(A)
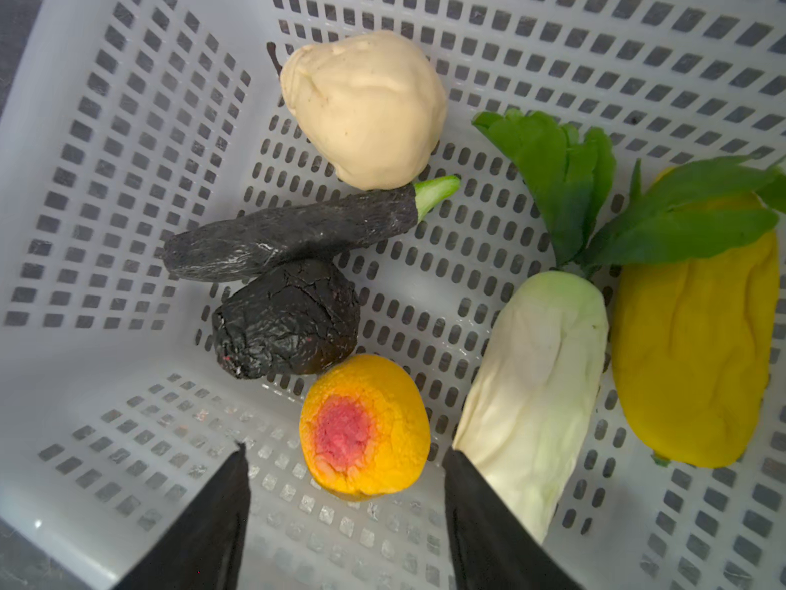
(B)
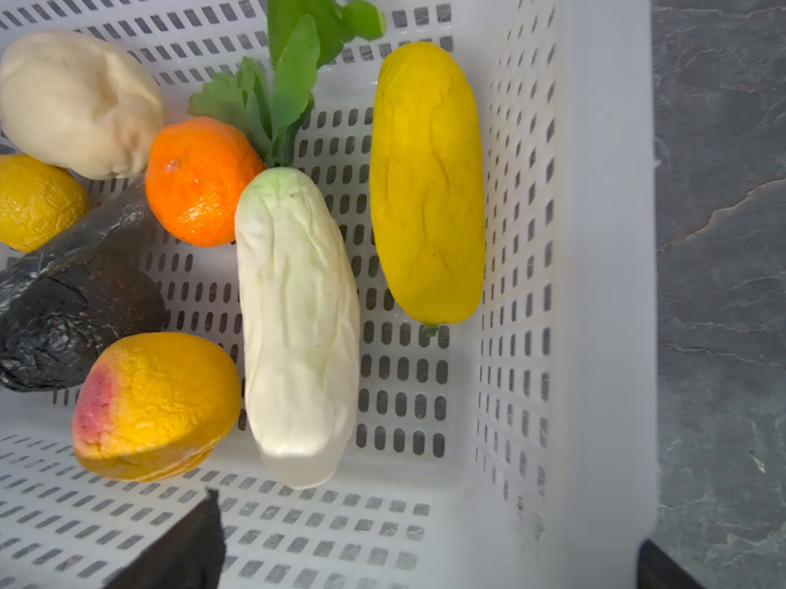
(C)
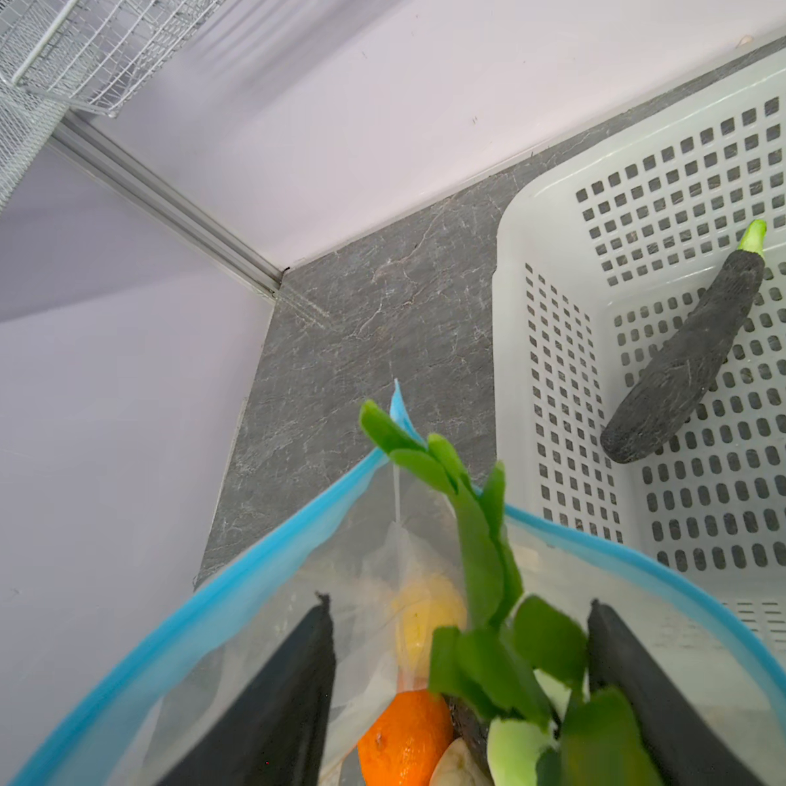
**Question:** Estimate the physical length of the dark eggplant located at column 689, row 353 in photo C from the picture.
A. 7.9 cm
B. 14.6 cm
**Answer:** B

